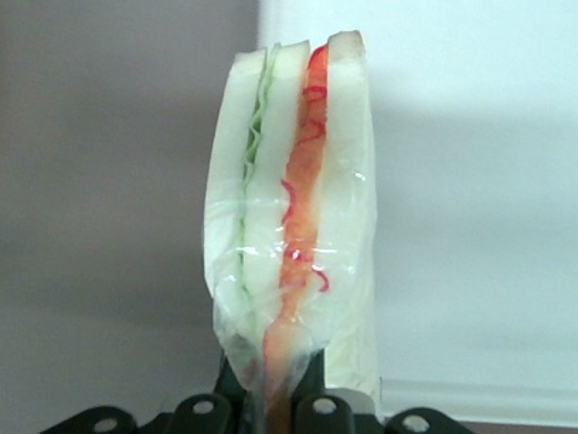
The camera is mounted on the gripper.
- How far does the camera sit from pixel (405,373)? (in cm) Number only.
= 33.4
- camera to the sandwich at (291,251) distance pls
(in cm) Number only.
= 13.7
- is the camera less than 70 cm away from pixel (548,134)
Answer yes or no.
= Yes
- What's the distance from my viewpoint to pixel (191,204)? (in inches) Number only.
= 11.8
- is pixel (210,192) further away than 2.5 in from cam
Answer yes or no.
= Yes
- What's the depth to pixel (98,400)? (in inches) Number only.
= 13.8
